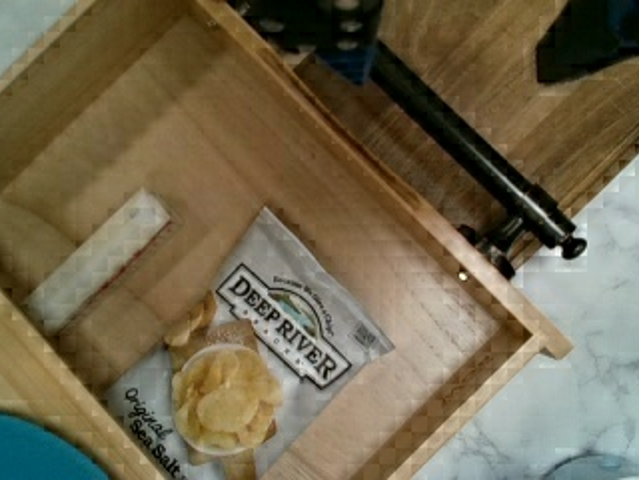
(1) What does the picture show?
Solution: An open wooden drawer with a black bar handle holds a bag of Deep River potato chips and a narrow white box-like item, with a marbled white surface nearby.
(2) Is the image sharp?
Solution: No, slightly soft and blocky
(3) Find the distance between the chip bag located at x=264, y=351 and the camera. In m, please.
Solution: 0.410
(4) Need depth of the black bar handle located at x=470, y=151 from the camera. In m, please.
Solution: 0.385
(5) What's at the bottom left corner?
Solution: Part of a round blue object
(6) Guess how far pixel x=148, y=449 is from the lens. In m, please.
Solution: 0.404
